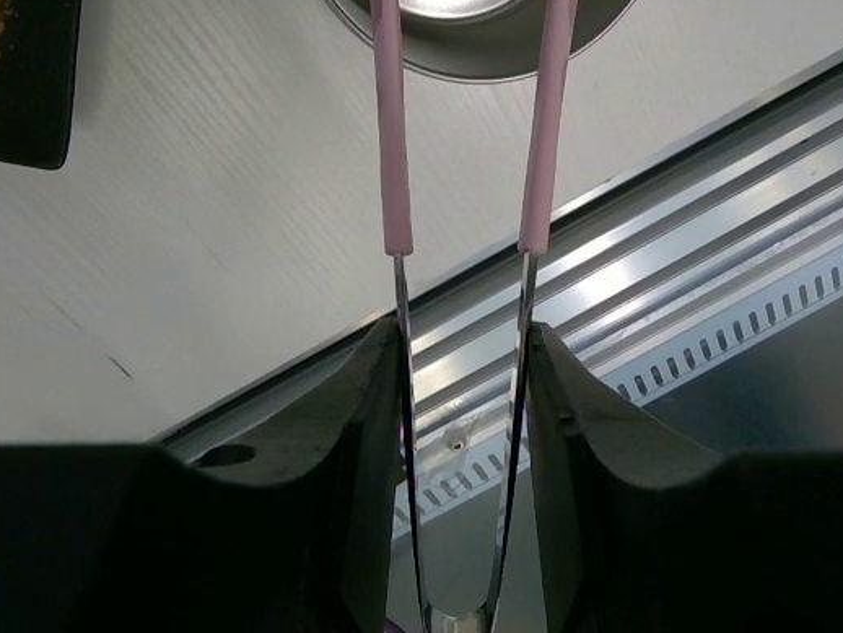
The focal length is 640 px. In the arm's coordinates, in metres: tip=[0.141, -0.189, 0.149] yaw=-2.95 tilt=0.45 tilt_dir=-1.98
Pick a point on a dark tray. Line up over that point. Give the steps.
Dark tray: at (13, 88)
Going straight down, the gripper lands at: (387, 139)
Error right in the picture ~ -0.124 m
Error up in the picture ~ 0.034 m
Picture right, in the arm's axes = (cos(yaw), sin(yaw)) = (cos(-2.95), sin(-2.95)) = (-0.982, -0.190)
Picture up, in the arm's axes = (-sin(yaw), cos(yaw)) = (0.190, -0.982)
Move = error right * picture right + error up * picture up = -0.124 * (-0.982, -0.190) + 0.034 * (0.190, -0.982) = (0.128, -0.010) m
Goal = tip + move = (0.141, -0.189) + (0.128, -0.010) = (0.269, -0.199) m
Distance to move = sqrt(0.128**2 + (-0.010)**2) = 0.128 m
Lined up before the move (within 0.02 m)? 0.128 >= 0.02, so no
